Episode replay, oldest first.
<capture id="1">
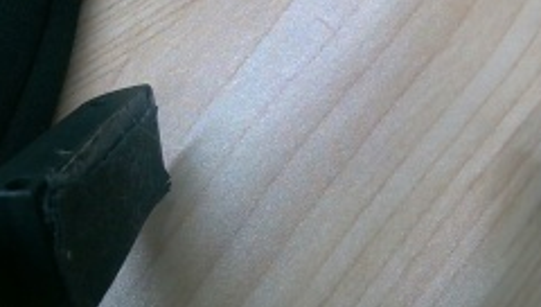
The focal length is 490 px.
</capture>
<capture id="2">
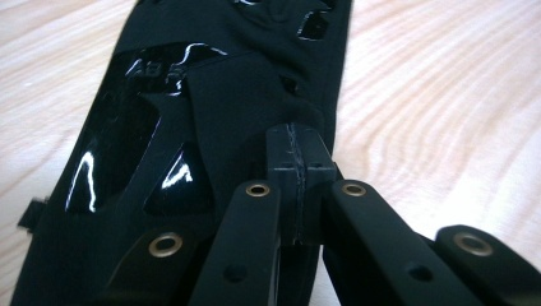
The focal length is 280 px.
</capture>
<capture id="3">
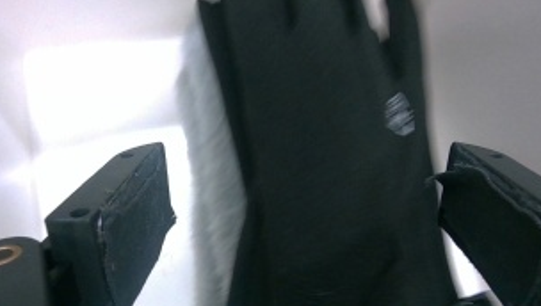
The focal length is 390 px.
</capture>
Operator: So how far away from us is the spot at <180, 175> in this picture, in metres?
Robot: 0.199 metres.
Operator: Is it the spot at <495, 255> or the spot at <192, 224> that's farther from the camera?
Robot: The spot at <192, 224>.
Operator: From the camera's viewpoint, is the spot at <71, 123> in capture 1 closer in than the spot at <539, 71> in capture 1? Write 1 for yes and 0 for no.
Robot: 1
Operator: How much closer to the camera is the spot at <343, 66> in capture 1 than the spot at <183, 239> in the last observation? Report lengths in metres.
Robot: 0.080 metres.
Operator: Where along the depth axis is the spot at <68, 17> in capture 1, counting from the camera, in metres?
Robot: 0.113 metres.
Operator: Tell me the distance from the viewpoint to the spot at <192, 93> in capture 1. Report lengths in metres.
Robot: 0.109 metres.
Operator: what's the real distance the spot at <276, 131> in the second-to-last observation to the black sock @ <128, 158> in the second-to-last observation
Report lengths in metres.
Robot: 0.052 metres.
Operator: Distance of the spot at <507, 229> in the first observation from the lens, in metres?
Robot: 0.091 metres.
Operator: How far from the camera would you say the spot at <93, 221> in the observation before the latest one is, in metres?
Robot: 0.089 metres.
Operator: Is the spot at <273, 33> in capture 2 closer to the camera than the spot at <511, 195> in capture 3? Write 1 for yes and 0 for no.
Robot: 0
